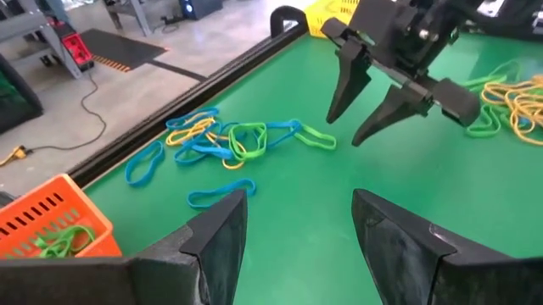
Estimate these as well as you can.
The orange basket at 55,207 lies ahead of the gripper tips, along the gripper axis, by 151mm.
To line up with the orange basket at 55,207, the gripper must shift left.
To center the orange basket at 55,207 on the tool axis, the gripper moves 239mm to the left and 94mm down.
